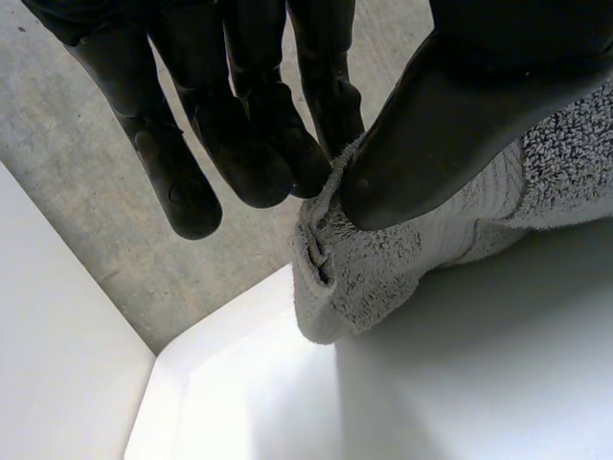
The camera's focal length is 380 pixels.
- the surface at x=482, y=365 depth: 0.22 meters
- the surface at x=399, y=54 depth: 0.61 meters
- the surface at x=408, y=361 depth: 0.26 meters
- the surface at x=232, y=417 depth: 0.32 meters
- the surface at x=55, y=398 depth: 0.34 meters
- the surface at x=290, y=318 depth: 0.43 meters
